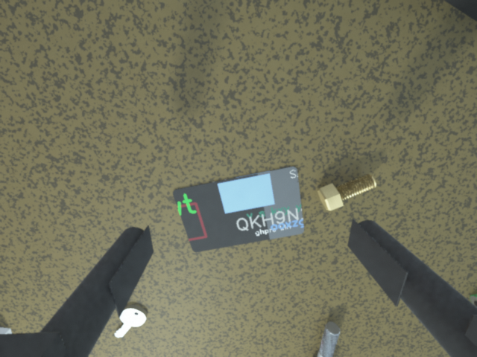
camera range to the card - 15.2 cm
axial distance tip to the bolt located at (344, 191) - 3.0 cm
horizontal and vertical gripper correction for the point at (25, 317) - left: 19.4 cm; down: 11.5 cm
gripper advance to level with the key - 4.2 cm
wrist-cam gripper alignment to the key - left: 9.9 cm; down: 11.2 cm
